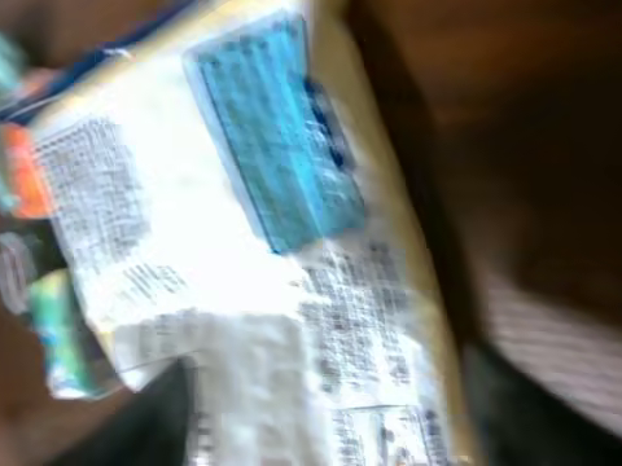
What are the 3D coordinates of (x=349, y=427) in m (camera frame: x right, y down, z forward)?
(0.010, 0.049, 0.106)

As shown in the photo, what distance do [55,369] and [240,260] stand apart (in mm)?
195

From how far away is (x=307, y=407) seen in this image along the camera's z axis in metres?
0.109

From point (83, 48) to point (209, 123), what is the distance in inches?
6.92

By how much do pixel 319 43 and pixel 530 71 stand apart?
5.4cm

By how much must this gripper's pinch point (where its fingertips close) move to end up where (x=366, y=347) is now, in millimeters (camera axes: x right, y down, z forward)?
(12, -6, 7)

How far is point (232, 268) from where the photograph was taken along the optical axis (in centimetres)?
11.5

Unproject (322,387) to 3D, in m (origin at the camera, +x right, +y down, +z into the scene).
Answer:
(0.003, 0.039, 0.107)

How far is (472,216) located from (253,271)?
63 mm

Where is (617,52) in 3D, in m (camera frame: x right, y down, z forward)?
(0.069, -0.041, 0.093)

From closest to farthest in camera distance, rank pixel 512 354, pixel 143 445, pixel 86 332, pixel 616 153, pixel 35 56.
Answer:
pixel 143 445, pixel 616 153, pixel 512 354, pixel 86 332, pixel 35 56

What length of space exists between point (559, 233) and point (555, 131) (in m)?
0.026

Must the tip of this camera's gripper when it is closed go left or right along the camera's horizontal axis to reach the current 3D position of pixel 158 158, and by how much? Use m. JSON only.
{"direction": "left", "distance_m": 0.045}

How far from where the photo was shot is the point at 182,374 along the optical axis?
87 mm

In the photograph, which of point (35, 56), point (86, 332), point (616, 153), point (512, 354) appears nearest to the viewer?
point (616, 153)

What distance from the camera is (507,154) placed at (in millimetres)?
110

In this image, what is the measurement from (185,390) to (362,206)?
56 mm

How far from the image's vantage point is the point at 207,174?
0.113 m

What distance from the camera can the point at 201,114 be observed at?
11.1cm

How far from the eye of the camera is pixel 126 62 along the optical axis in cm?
12.1

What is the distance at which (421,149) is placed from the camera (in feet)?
0.405

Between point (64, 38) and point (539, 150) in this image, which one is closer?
point (539, 150)

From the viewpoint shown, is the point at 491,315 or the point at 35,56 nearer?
the point at 491,315

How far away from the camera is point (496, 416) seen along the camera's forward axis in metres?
0.077

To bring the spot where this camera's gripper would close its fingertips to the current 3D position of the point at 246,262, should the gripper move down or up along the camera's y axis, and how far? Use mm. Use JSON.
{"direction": "up", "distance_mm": 27}

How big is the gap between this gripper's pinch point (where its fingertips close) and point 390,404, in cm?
2.1

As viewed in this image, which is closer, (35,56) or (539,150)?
(539,150)
